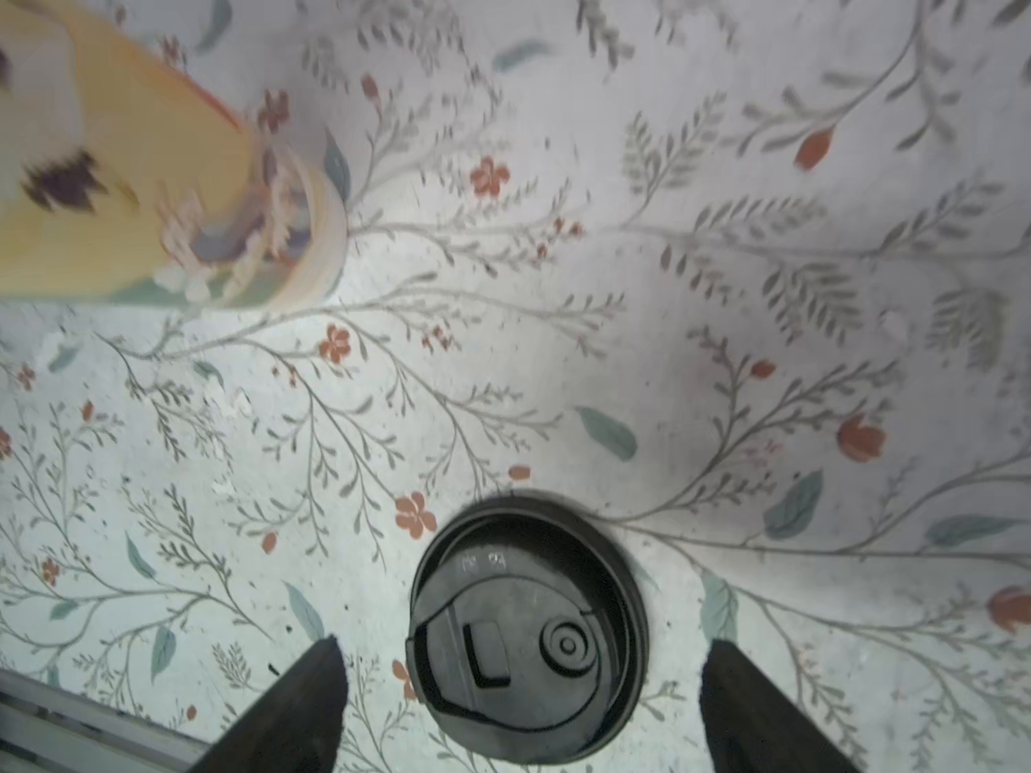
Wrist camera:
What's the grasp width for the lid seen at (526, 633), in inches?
About 3 inches across.
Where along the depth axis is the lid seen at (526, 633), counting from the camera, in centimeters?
About 16 centimeters from the camera.
